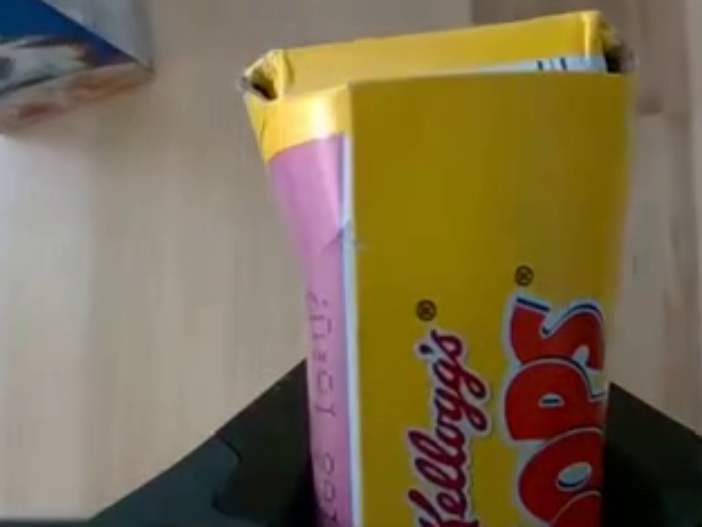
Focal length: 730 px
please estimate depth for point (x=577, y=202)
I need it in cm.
6.0

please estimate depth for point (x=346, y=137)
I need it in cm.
6.1

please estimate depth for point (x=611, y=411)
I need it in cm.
8.0

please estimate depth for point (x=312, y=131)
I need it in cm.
6.3

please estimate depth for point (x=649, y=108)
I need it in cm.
27.0

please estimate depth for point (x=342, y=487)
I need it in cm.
6.3

